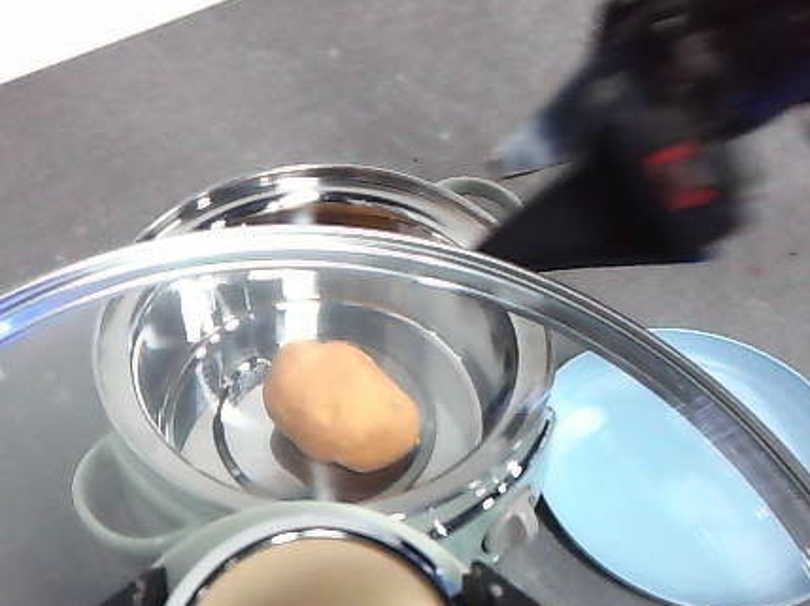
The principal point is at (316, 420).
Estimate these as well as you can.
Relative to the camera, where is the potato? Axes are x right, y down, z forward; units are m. (0.009, -0.010, 0.458)
